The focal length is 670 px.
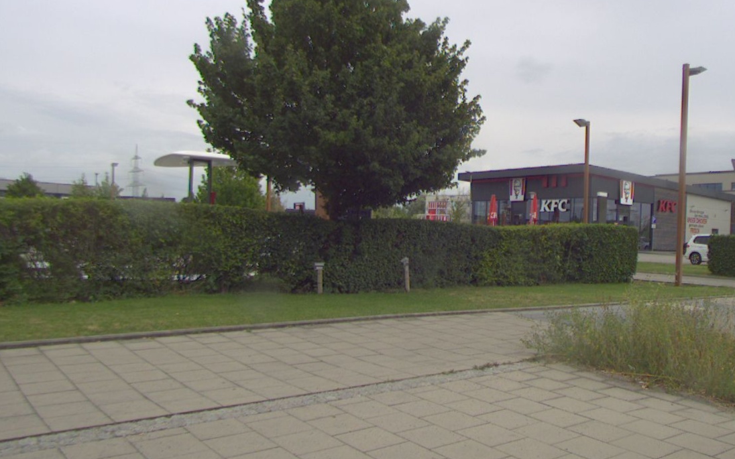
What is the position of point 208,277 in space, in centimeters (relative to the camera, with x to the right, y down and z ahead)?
(-261, 77, 1134)

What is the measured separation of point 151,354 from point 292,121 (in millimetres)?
5223

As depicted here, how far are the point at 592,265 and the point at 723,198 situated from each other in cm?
5482

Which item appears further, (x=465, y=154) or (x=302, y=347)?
(x=465, y=154)

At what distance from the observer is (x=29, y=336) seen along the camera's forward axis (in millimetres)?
6754

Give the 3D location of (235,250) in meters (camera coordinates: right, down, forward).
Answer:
(-2.19, 0.35, 11.41)

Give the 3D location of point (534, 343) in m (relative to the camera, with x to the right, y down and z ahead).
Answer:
(1.75, 1.14, 6.78)

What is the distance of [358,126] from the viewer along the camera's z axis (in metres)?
10.7

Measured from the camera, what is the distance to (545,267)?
15963mm

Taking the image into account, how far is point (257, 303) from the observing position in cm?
965

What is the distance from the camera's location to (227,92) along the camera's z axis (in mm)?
13592

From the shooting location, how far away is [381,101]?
10700 mm

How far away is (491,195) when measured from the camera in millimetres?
55032

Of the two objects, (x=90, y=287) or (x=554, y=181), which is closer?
(x=90, y=287)

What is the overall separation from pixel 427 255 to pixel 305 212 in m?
3.03

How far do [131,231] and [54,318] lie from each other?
2.90 meters

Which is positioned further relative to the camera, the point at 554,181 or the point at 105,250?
the point at 554,181

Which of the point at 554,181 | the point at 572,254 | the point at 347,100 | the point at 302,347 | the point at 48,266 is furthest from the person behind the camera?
the point at 554,181

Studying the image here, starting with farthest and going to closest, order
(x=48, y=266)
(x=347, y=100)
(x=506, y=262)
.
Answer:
(x=506, y=262) → (x=347, y=100) → (x=48, y=266)

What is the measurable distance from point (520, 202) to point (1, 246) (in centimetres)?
5215

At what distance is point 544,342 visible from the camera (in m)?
7.29

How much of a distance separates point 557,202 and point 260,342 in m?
50.3

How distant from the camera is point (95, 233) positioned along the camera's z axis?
10.6 meters
